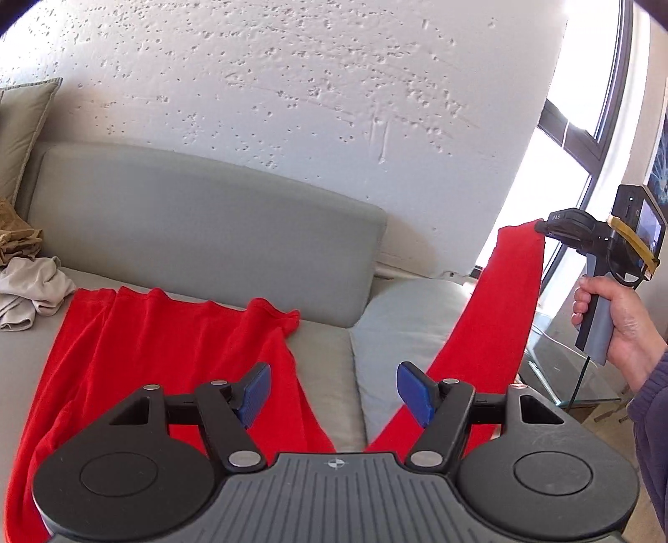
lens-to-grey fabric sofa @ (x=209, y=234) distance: 0.55 m
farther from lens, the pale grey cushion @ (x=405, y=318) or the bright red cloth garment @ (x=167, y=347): The pale grey cushion
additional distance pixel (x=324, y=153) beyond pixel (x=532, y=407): 0.56 m
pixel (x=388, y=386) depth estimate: 0.46 m
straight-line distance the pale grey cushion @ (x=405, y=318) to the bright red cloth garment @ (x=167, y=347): 0.43 m
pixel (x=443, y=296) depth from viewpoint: 0.65 m
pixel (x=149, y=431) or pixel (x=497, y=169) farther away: Pixel (x=497, y=169)
